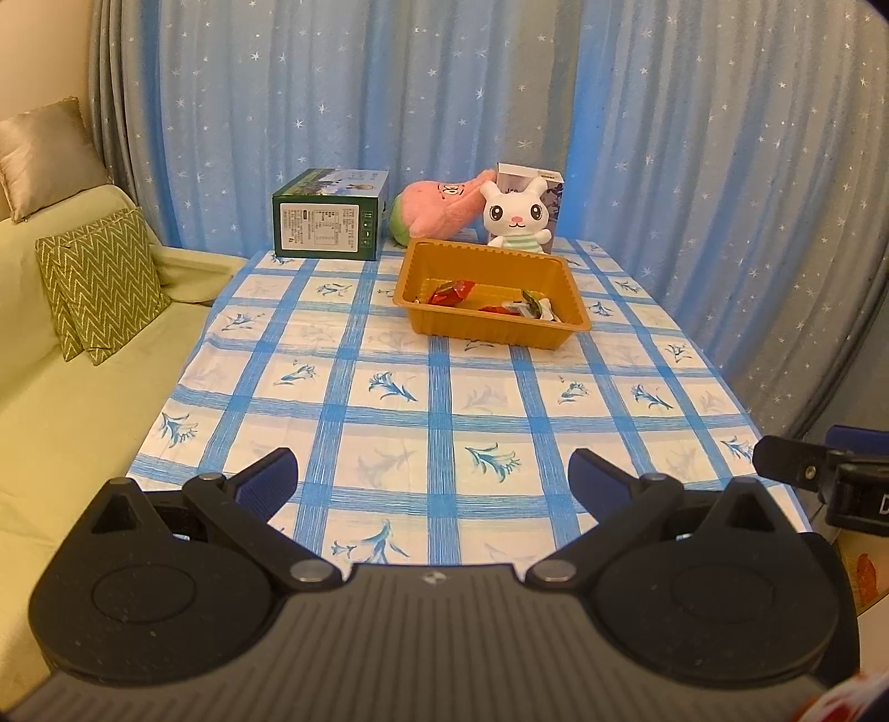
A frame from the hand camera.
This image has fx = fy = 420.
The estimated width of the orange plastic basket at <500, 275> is 0.272 m.
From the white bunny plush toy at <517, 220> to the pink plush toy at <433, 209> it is 0.170 m.
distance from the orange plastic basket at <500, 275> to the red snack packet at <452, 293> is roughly 0.122 m
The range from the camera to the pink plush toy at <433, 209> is 0.784 m.
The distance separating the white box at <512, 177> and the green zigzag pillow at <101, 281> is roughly 1.135 m.
